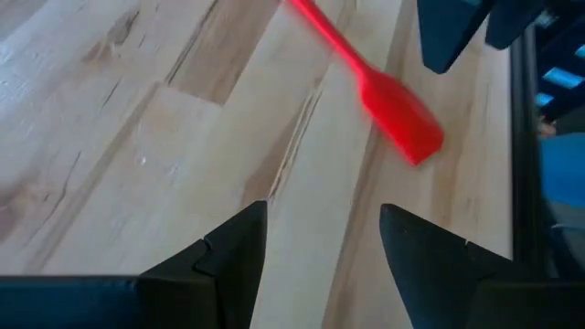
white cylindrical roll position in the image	No white cylindrical roll visible
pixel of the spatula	(388, 105)
